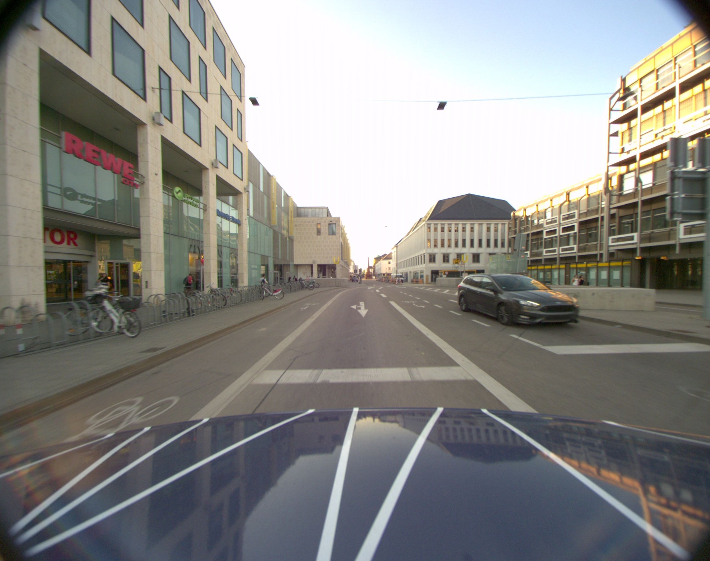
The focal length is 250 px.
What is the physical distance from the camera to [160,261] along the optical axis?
13.2 m

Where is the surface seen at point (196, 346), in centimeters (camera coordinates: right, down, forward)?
(-381, 150, 593)

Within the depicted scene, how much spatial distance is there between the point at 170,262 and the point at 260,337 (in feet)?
52.9

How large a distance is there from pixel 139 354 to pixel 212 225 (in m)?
15.2

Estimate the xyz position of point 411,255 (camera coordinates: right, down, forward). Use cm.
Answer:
(1489, -739, 6736)

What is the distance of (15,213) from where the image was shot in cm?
766

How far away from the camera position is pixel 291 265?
50310mm

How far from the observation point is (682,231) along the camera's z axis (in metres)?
18.9

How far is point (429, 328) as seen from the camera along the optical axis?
24.4ft

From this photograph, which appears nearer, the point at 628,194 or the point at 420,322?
the point at 420,322

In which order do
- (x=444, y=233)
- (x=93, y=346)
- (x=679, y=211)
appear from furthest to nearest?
(x=444, y=233) → (x=679, y=211) → (x=93, y=346)

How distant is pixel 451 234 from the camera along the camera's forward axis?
52.4 m

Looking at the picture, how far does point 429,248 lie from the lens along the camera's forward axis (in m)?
52.6

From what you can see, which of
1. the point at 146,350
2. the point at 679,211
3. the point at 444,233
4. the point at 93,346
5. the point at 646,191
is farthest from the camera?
the point at 444,233

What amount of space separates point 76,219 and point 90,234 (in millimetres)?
3225

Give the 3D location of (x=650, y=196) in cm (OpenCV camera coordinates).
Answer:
(2457, -723, 2080)

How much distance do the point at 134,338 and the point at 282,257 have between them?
39.3 metres

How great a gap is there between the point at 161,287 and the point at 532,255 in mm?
45331

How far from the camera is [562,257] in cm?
3305

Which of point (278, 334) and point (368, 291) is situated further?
point (368, 291)

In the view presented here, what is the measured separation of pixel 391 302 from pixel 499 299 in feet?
24.5

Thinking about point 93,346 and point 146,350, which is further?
point 93,346

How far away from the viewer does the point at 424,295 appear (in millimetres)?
18040
